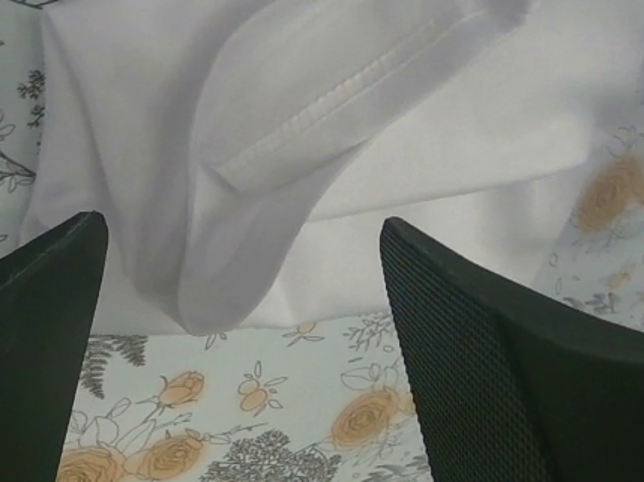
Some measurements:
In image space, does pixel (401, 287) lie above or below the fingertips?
below
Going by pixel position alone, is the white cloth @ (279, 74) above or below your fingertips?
above
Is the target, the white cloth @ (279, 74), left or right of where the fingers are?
right
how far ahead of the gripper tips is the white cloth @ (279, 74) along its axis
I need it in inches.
2.0 inches
